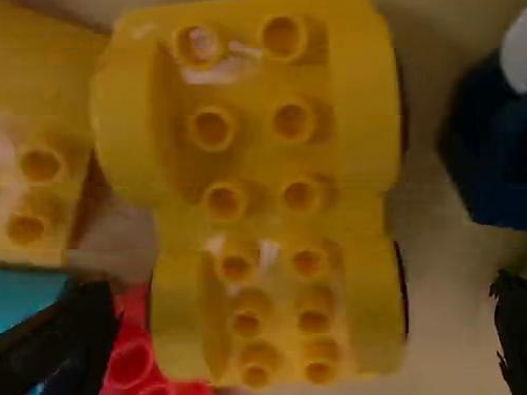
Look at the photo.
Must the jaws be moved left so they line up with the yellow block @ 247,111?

Yes

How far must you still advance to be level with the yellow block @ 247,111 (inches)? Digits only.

0.3

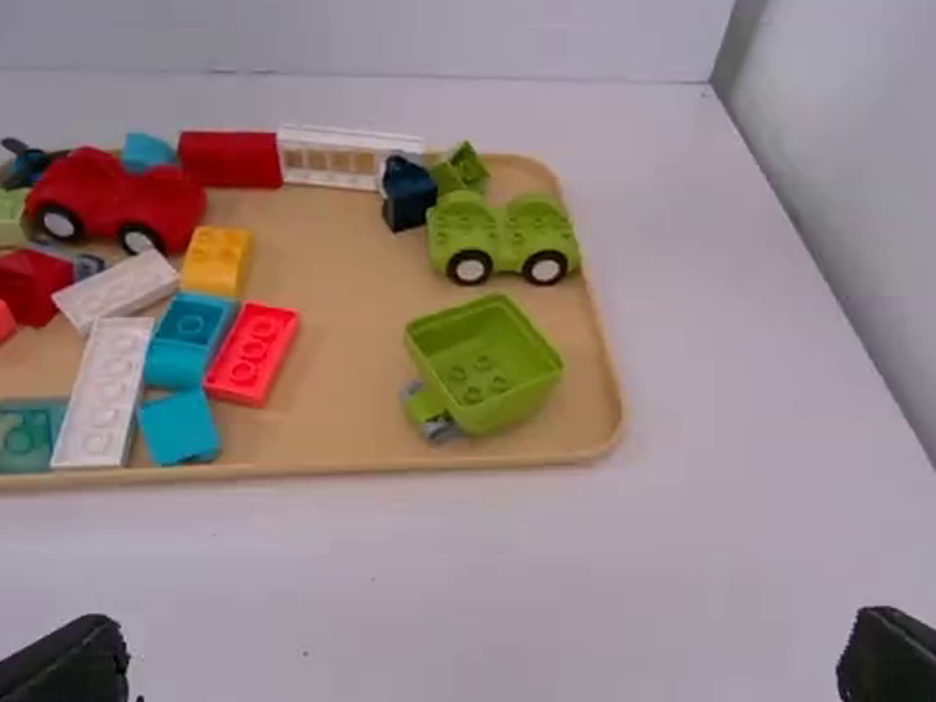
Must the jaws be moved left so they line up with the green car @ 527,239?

No

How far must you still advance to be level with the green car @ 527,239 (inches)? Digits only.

15.6

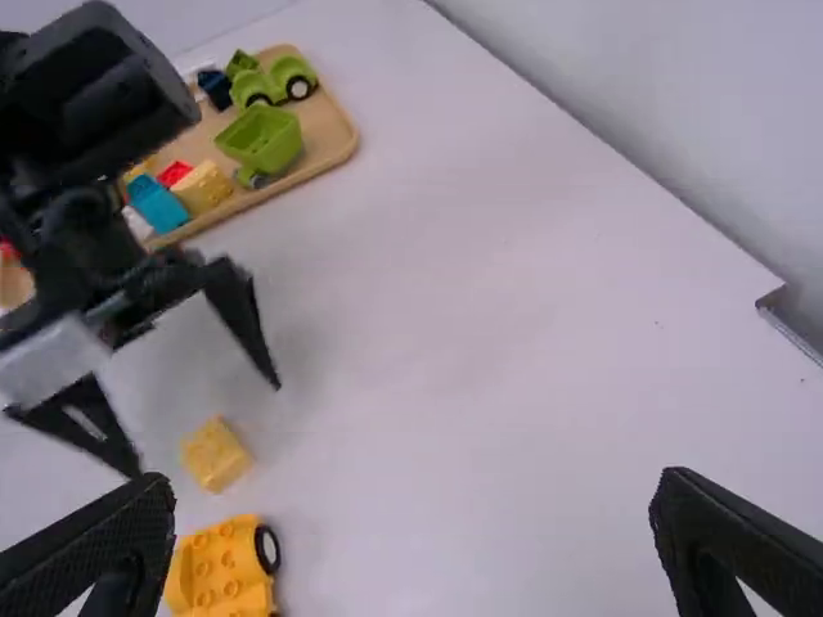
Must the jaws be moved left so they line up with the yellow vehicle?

Yes

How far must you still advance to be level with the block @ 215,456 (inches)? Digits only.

7.2

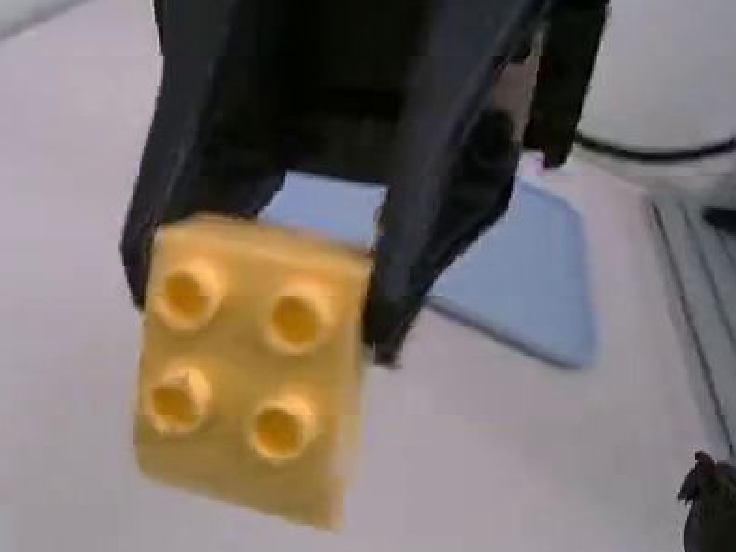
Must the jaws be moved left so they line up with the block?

Yes

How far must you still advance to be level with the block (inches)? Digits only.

0.6

